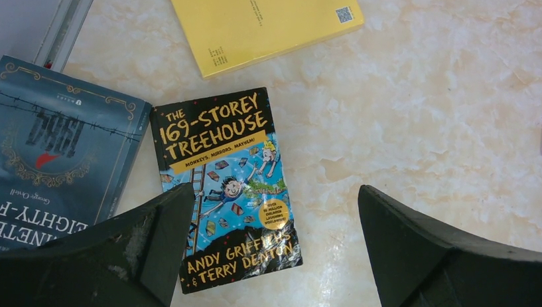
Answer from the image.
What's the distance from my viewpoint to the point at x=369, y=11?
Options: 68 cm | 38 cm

38 cm

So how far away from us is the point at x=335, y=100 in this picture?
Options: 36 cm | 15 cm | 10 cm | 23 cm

36 cm

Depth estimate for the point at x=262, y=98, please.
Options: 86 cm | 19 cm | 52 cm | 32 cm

32 cm

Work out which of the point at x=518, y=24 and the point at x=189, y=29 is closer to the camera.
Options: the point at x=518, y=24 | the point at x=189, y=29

the point at x=189, y=29

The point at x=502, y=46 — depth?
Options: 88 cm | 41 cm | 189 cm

41 cm

